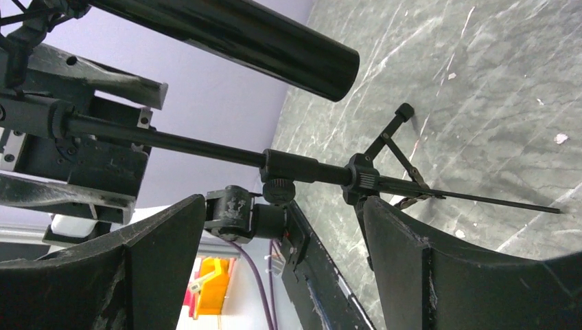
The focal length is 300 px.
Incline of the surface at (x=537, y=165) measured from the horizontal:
0°
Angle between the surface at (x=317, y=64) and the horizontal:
85°
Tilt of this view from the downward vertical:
70°
